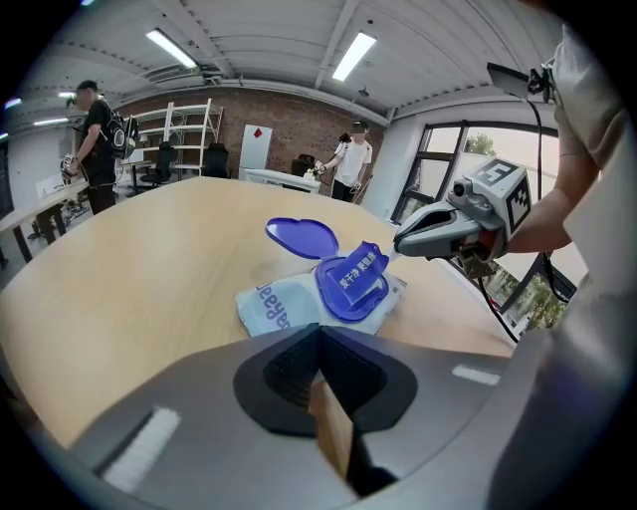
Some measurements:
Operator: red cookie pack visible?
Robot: No.
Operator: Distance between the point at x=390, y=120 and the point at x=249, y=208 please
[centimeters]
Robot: 411.7
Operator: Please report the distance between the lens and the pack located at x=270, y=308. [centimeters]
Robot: 12.6
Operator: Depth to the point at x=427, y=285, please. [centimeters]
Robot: 29.2
